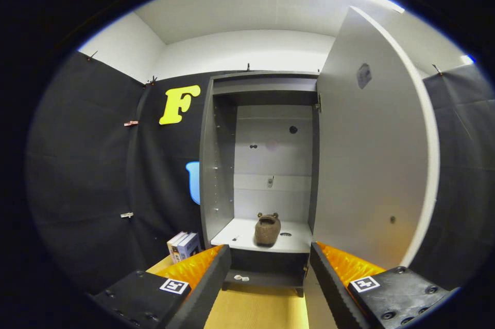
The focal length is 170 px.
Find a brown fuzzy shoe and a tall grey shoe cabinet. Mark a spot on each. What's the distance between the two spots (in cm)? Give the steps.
Brown fuzzy shoe: at (267, 230), depth: about 50.1 cm
Tall grey shoe cabinet: at (219, 152), depth: about 57.8 cm
Difference in the image plane: about 33.6 cm
Depth difference = 57.8 - 50.1 = 7.7 cm
Distance = sqrt(difference in the image plane^2 + depth difference^2) = sqrt(33.6^2 + 7.7^2) = 34.5 cm
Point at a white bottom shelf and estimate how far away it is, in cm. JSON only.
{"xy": [242, 237], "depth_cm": 54.9}
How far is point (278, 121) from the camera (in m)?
0.735
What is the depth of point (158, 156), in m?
0.848
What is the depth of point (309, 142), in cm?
72.5
